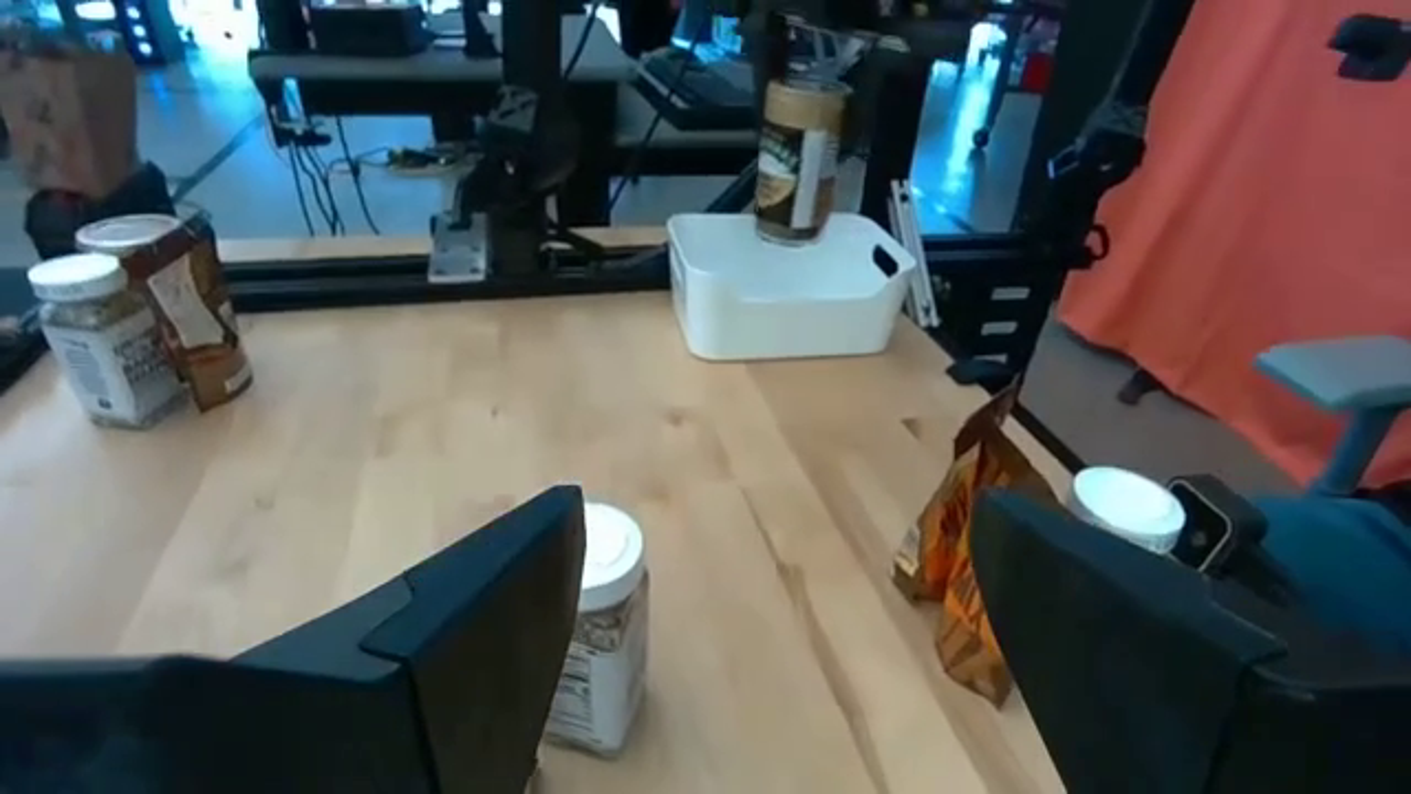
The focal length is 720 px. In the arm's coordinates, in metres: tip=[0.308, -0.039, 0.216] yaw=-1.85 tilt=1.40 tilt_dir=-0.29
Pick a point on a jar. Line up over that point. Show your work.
Jar: at (796, 155)
Where the gripper would land: below the picture
Offset right in the picture ≈ 0.050 m
Offset up in the picture ≈ 0.434 m
Picture right, in the arm's axes = (cos(yaw), sin(yaw)) = (cos(-1.85), sin(-1.85)) = (-0.276, -0.961)
Picture up, in the arm's axes = (-sin(yaw), cos(yaw)) = (0.961, -0.276)
Move = offset right * picture right + offset up * picture up = 0.050 * (-0.276, -0.961) + 0.434 * (0.961, -0.276) = (0.403, -0.168) m
Target = tip + move = (0.308, -0.039) + (0.403, -0.168) = (0.711, -0.207) m
Distance to move = sqrt(0.403^2 + (-0.168)^2) = 0.437 m
Lined up before moving (within 0.02 m)? 0.437 >= 0.02, so no
